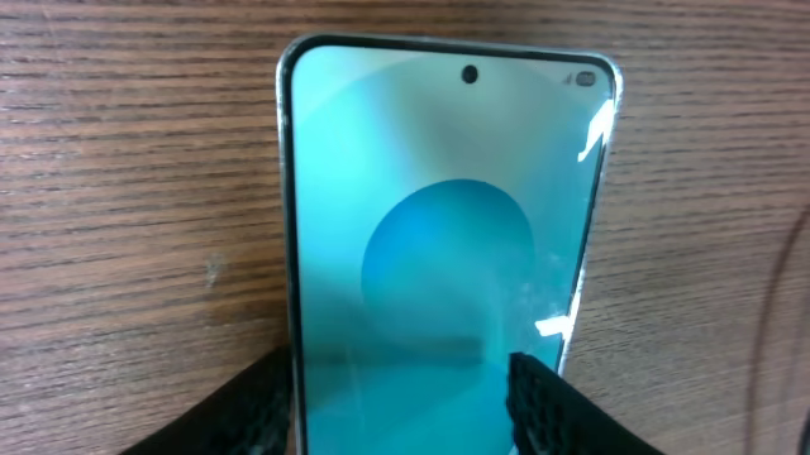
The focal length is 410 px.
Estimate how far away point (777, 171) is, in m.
0.123
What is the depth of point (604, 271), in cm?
11.6
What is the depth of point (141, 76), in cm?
7.0
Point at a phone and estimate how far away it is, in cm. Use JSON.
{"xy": [446, 133], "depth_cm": 8.0}
